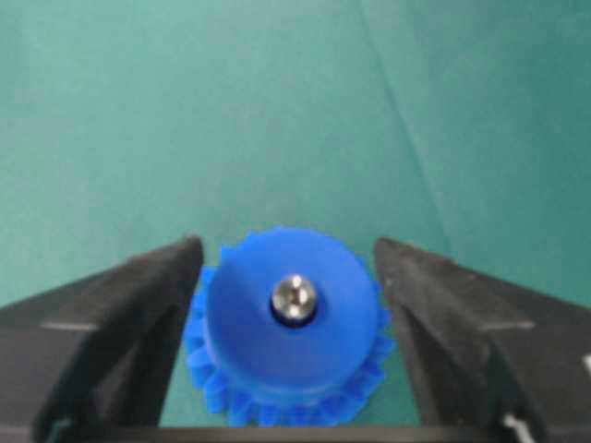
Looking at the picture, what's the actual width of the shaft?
14 millimetres
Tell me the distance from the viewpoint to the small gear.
162 millimetres
